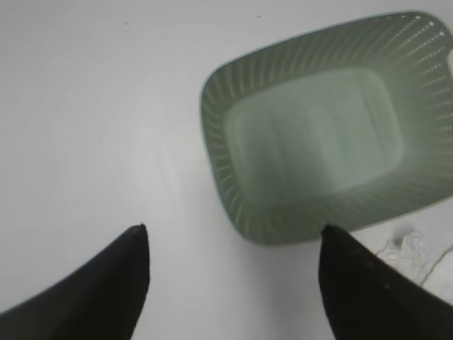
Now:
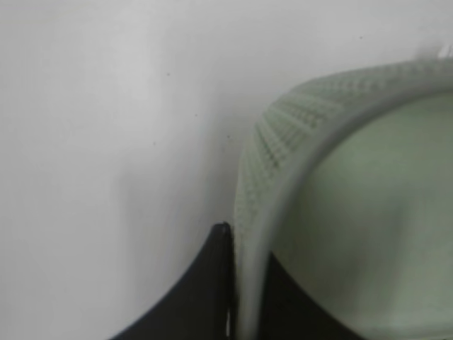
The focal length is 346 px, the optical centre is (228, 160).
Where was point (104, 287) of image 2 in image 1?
out of view
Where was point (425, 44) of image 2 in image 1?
[389, 237]
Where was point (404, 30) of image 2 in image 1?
[373, 233]
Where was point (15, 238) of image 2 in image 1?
out of view
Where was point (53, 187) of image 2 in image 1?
out of view
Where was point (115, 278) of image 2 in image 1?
out of view
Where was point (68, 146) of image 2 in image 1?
out of view
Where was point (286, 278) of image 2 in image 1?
on the gripper
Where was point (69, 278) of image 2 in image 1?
out of view
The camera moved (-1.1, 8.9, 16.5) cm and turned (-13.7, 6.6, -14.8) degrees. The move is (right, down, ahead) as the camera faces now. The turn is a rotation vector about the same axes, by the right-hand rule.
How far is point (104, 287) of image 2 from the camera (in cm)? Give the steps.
In image 1: out of view, so can't triangulate
Estimated depth ≈ 21.3 cm
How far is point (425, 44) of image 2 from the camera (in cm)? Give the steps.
In image 1: (389, 237)
Lens distortion: small
Corrected for the turn = (389, 237) rotated by (13.7, -6.6, 14.8) degrees = (326, 183)
Shift in y = 183 - 44 = 139 px
Pixels from centre = 183 - 160 = 23 px
Depth = (focal length × move down - pixels from centre × move ahead) / shift = (346 × 8.9 - 23 × 16.5) / 139 = (3079.4 - 379.5) / 139 = 2699.9 / 139 = 19.4 cm
